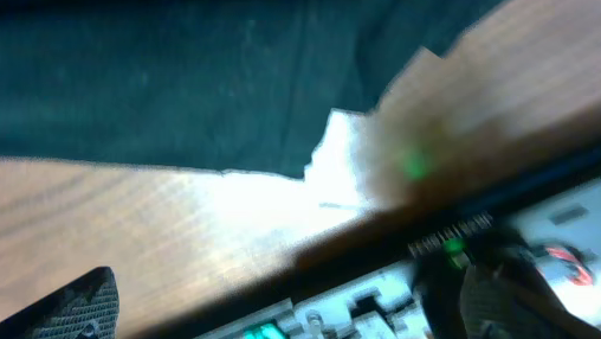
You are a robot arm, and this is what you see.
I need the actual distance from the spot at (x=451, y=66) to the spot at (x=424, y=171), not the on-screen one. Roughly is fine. approximately 2 in
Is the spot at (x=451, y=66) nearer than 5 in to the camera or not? no
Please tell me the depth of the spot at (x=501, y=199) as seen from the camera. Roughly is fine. approximately 8 in
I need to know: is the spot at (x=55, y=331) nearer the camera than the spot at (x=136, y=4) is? yes
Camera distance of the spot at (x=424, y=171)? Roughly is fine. approximately 8 in
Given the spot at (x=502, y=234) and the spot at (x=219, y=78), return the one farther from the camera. the spot at (x=502, y=234)
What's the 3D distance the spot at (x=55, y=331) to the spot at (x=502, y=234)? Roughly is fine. approximately 7 in
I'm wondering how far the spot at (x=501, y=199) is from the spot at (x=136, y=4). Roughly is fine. approximately 8 in
